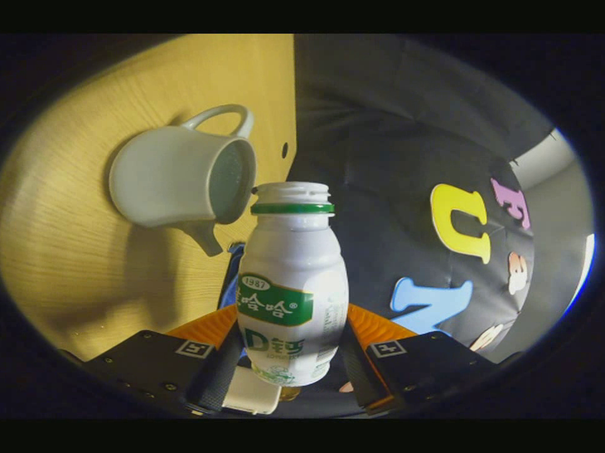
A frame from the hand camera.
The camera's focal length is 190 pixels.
Prompt: Camera-to-surface at (148, 338) range?
A. 7.8 cm
B. 12.0 cm
C. 5.1 cm
D. 18.5 cm
Response: C. 5.1 cm

Prompt: Depth to the surface at (414, 208), please.
A. 117.4 cm
B. 56.2 cm
C. 26.9 cm
Response: B. 56.2 cm

Prompt: Does the surface at (313, 162) or the surface at (347, 337) sit farther from the camera?
A. the surface at (313, 162)
B. the surface at (347, 337)
Response: A. the surface at (313, 162)

